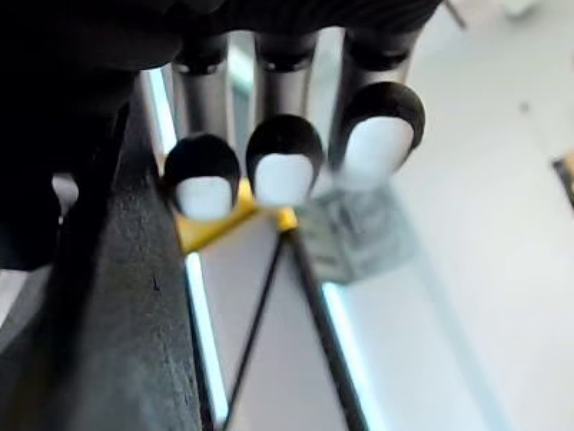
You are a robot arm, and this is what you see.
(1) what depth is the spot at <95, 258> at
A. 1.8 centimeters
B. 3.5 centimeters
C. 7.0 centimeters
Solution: C
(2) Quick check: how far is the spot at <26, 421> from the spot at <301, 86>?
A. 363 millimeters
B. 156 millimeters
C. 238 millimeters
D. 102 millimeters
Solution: D
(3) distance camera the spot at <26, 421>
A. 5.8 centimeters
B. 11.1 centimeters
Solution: A
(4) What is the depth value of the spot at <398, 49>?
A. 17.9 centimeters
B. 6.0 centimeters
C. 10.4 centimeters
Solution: C
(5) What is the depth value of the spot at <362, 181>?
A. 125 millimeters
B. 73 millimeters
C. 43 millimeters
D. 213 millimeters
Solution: A
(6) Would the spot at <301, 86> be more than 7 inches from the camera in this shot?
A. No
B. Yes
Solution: A
